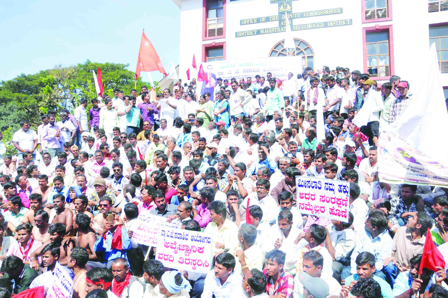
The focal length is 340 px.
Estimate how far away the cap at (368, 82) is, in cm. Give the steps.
Edge pixels: (364, 81), (375, 83)
Real size: about 22.5 cm
Apparent size = sqrt((375 - 364)^2 + (83 - 81)^2) = 11 px
Depth = focal length * real size / apparent size = 340 * 22.5 / 11 = 695.5 cm
